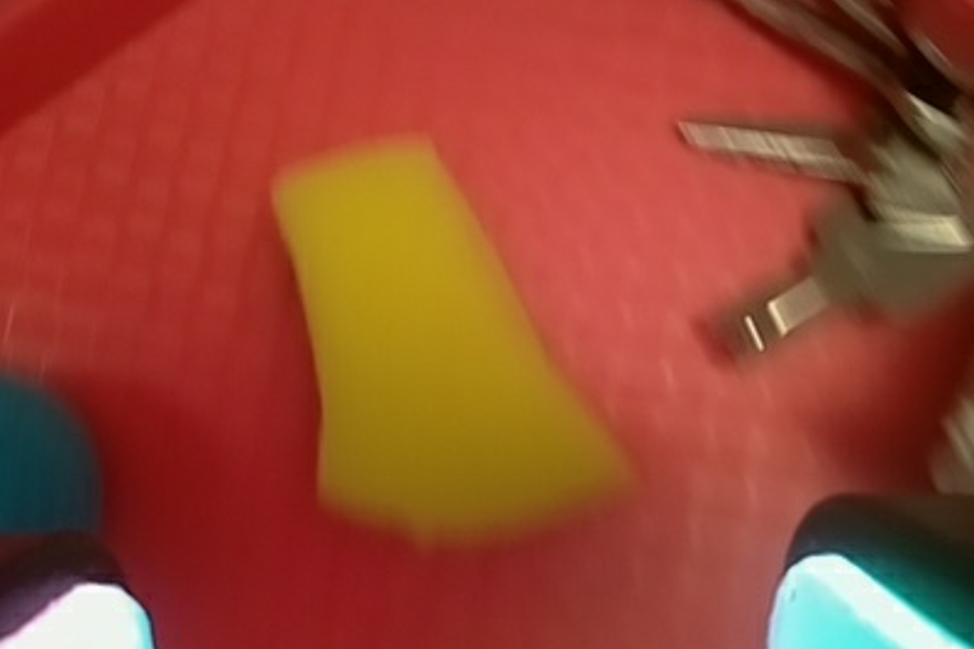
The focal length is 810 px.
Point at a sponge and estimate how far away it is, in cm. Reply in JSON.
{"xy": [425, 333], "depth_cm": 10.9}
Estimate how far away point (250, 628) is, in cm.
13.2
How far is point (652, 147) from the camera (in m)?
0.140
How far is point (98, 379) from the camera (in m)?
0.137
